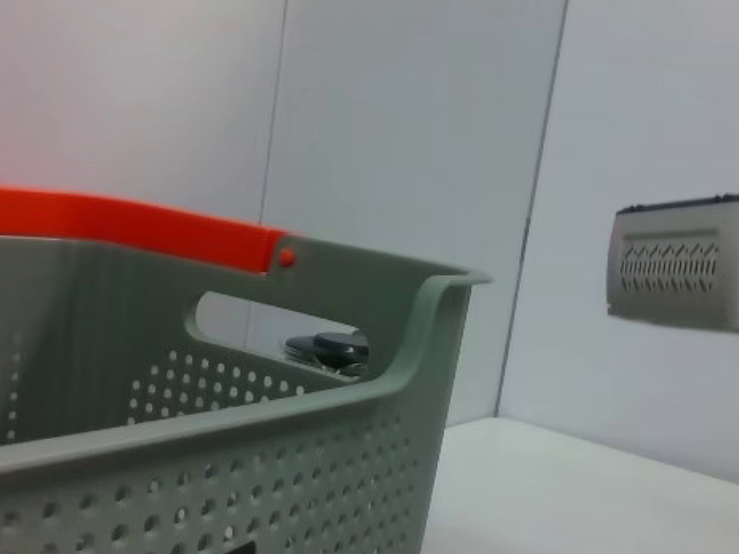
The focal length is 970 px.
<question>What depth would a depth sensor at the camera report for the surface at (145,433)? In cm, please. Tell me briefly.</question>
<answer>23.6 cm or so.</answer>
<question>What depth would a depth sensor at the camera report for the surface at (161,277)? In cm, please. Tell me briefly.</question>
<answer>51.4 cm or so.</answer>
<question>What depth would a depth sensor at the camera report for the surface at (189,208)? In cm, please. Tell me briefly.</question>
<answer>61.1 cm or so.</answer>
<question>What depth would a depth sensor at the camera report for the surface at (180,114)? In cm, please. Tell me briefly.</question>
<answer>59.1 cm or so.</answer>
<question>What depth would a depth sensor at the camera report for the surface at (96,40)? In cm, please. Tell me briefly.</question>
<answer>53.6 cm or so.</answer>
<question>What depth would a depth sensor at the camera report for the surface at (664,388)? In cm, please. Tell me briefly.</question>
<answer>91.2 cm or so.</answer>
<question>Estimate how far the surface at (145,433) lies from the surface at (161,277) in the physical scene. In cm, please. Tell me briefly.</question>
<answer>Somewhere around 28.6 cm.</answer>
